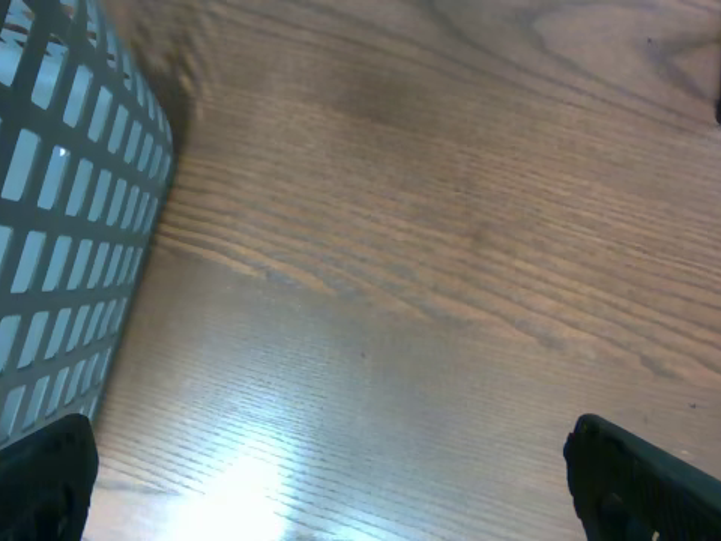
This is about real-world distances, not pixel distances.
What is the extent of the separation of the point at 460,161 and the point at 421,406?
0.197 metres

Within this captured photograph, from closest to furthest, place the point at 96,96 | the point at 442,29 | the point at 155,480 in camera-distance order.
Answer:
the point at 96,96 < the point at 155,480 < the point at 442,29

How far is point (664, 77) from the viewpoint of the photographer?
40.9 cm

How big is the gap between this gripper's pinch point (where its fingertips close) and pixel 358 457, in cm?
31.1

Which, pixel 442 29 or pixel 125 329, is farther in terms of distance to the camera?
pixel 442 29

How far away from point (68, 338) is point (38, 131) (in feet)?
0.427

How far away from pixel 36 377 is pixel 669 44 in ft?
1.665

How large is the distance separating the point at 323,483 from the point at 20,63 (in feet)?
1.112

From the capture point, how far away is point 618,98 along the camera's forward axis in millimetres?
406

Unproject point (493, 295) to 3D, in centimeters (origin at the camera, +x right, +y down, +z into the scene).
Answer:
(10.4, 2.0, 39.5)

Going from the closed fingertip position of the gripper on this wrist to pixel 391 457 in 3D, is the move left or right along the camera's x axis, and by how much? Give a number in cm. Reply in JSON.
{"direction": "right", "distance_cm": 3.2}

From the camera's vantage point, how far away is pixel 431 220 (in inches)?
15.55

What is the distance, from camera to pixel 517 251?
39.7 cm

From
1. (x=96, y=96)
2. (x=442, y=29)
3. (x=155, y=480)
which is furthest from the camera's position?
(x=442, y=29)

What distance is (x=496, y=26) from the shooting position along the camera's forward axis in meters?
0.405

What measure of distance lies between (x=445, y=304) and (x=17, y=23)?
31.8 cm

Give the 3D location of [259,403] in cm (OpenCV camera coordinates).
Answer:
(-8.1, 10.6, 38.2)

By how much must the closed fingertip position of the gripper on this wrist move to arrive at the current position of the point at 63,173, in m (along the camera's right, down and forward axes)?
(-0.124, -0.077, 0.112)

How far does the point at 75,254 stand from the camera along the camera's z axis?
0.243 meters

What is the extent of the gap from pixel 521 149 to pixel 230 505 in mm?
367

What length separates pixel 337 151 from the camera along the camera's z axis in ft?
1.292

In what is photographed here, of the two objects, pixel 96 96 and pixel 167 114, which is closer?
pixel 96 96

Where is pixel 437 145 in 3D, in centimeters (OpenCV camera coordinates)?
(6.1, -10.1, 39.8)

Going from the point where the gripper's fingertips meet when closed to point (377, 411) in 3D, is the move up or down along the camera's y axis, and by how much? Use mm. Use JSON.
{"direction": "down", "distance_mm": 77}

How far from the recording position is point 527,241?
39.8 cm

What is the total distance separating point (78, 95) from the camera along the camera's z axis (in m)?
0.207
